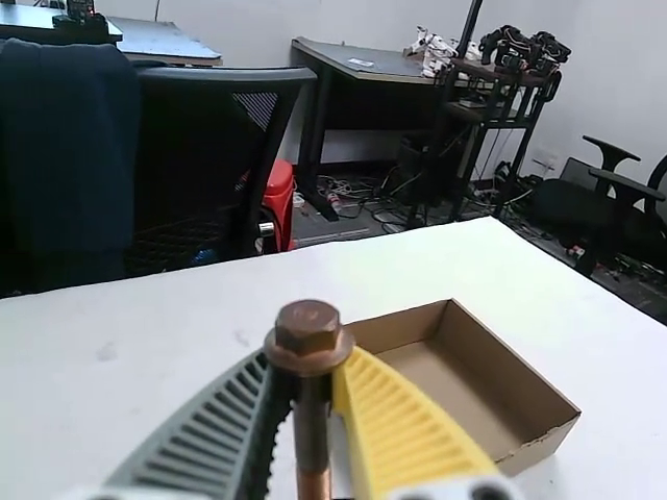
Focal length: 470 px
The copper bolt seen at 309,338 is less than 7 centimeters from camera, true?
No
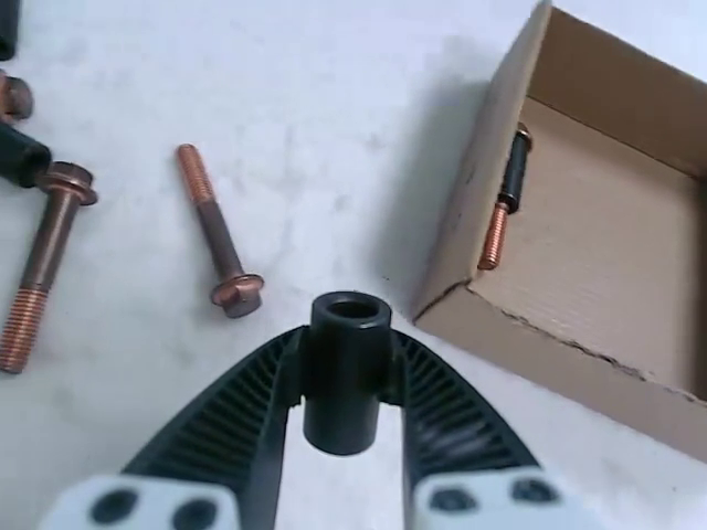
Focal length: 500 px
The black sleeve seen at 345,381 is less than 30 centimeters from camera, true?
Yes
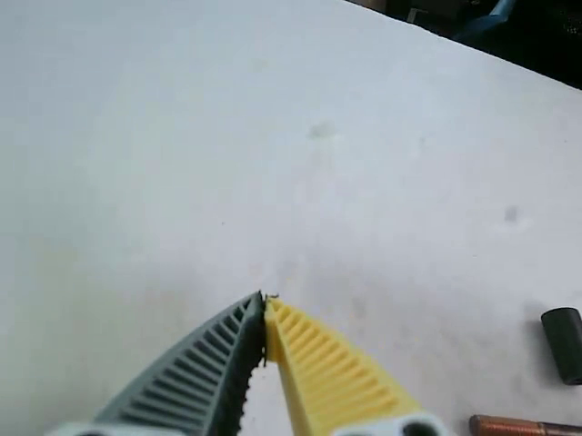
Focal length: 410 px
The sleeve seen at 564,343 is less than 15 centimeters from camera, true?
No
